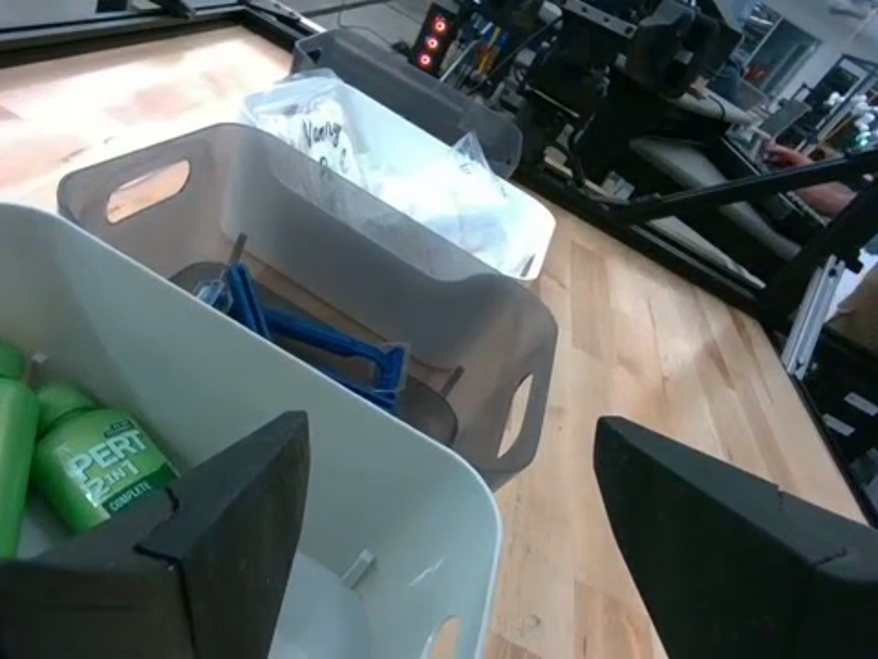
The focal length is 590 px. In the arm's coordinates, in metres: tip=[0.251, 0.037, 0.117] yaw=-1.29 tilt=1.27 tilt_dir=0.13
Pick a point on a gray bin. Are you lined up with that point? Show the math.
Gray bin: at (496, 339)
Where the gripper would land if lowered straight down: below the picture
Offset right in the picture: about 0.096 m
Offset up in the picture: about 0.186 m
Picture right, in the arm's axes = (cos(yaw), sin(yaw)) = (cos(-1.29), sin(-1.29)) = (0.277, -0.961)
Picture up, in the arm's axes = (-sin(yaw), cos(yaw)) = (0.961, 0.277)
Move = offset right * picture right + offset up * picture up = 0.096 * (0.277, -0.961) + 0.186 * (0.961, 0.277) = (0.205, -0.041) m
New position = tip + move = (0.251, 0.037) + (0.205, -0.041) = (0.456, -0.004) m
Distance to move = sqrt(0.205^2 + (-0.041)^2) = 0.209 m
Lined up (within 0.02 m)? 0.209 >= 0.02, so no
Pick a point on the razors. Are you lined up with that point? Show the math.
Razors: at (304, 330)
Where the gripper would land if lowered straight down: below the picture
Offset right in the picture: about -0.008 m
Offset up in the picture: about 0.165 m
Picture right, in the arm's axes = (cos(yaw), sin(yaw)) = (cos(-1.29), sin(-1.29)) = (0.277, -0.961)
Picture up, in the arm's axes = (-sin(yaw), cos(yaw)) = (0.961, 0.277)
Move = offset right * picture right + offset up * picture up = -0.008 * (0.277, -0.961) + 0.165 * (0.961, 0.277) = (0.156, 0.053) m
New position = tip + move = (0.251, 0.037) + (0.156, 0.053) = (0.407, 0.090) m
Distance to move = sqrt(0.156^2 + 0.053^2) = 0.165 m
Lined up (within 0.02 m)? 0.165 >= 0.02, so no
